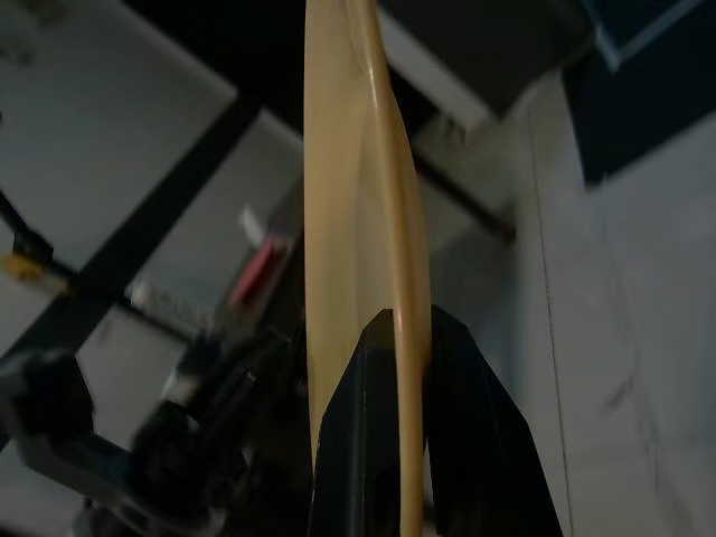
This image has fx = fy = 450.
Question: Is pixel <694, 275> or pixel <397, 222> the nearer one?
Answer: Pixel <397, 222>

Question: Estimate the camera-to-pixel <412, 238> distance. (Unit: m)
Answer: 0.07 metres

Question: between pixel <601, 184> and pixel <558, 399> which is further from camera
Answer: Pixel <601, 184>

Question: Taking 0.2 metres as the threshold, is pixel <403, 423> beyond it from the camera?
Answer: No

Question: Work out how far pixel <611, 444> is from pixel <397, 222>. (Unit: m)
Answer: 0.95 metres

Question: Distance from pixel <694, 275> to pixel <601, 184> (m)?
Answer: 0.42 metres

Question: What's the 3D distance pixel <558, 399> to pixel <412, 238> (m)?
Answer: 1.03 metres

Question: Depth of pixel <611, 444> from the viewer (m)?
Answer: 0.83 metres

